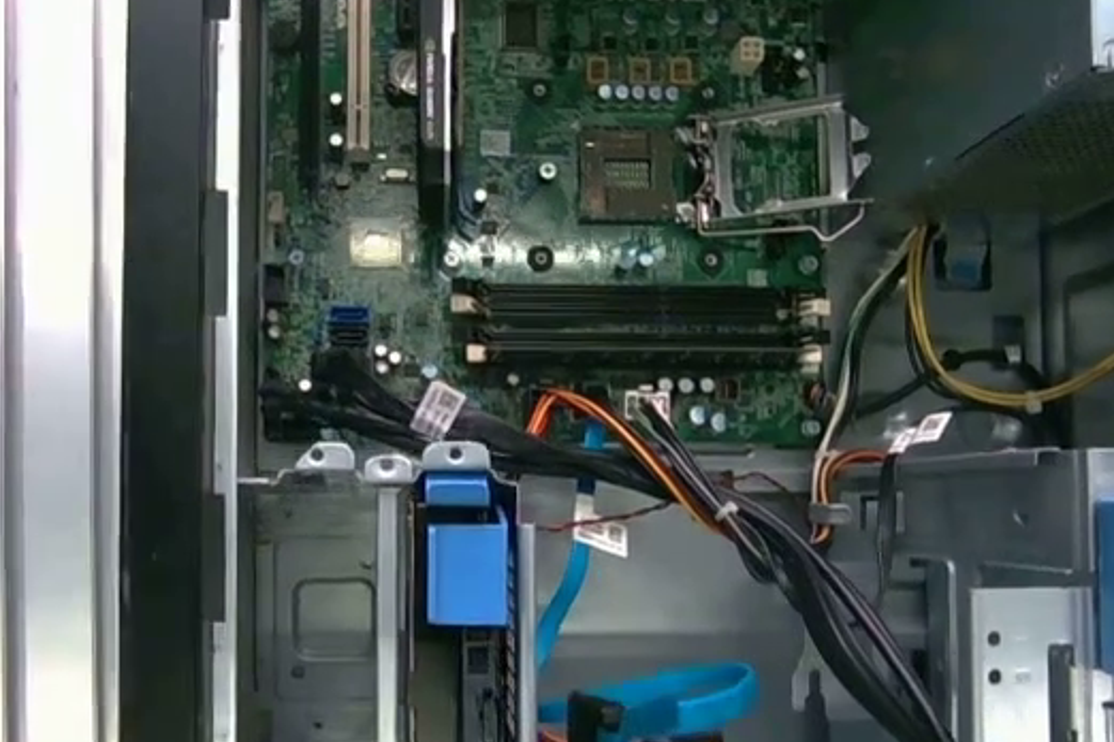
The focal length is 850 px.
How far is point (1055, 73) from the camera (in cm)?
24.5
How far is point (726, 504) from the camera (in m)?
0.31
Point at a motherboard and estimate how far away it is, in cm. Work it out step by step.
Pixel: (487, 205)
Edge pixels: (265, 201), (794, 201)
Span in the image = 794 - 265 = 529 px
Real span ≈ 22.3 cm
Depth = focal length × real span / span in the image = 850 × 22.3 / 529 = 35.8 cm
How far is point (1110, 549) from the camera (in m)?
0.22
